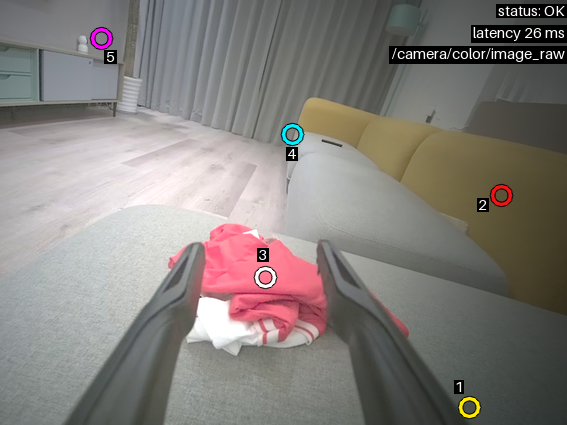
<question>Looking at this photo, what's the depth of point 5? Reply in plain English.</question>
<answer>It's about 2.66 m away.</answer>
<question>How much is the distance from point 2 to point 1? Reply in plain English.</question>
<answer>~0.92 m</answer>
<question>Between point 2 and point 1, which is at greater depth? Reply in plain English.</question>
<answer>The more distant is point 2.</answer>
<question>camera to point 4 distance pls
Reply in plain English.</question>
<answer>3.79 m or so.</answer>
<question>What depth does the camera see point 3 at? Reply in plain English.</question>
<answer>It's about 0.28 m away.</answer>
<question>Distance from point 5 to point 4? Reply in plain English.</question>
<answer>Just about 2.28 m.</answer>
